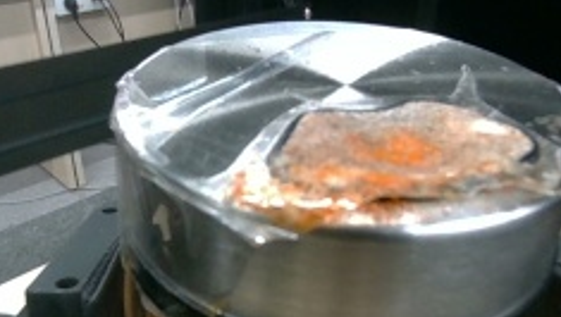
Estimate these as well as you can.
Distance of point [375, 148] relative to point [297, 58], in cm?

Best guess: 2.9 cm.

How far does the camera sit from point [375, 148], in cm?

That's 6.6 cm.

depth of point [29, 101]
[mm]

That's 289 mm.

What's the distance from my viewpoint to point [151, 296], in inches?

2.6 in or so.

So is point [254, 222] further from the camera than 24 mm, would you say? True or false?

True.

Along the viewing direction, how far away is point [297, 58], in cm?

The depth is 8.8 cm.

